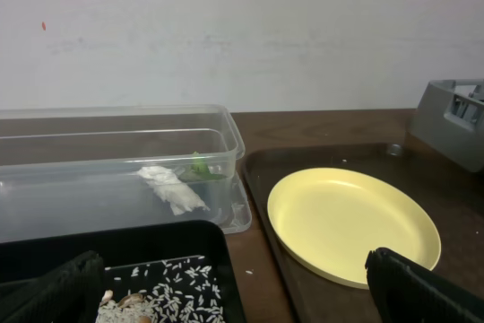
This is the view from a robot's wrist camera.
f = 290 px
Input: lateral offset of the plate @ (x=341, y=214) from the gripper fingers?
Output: It's 13.1 centimetres right.
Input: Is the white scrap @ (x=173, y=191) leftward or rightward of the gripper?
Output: I'm going with left.
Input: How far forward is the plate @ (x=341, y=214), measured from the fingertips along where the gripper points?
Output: 22.2 centimetres along the approach axis.
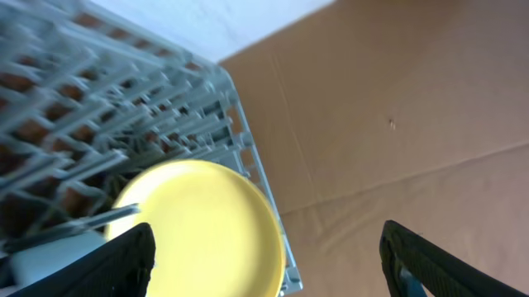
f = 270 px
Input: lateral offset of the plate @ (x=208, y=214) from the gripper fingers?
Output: It's 6.8 centimetres left.
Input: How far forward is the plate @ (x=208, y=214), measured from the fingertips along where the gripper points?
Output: 20.0 centimetres along the approach axis.
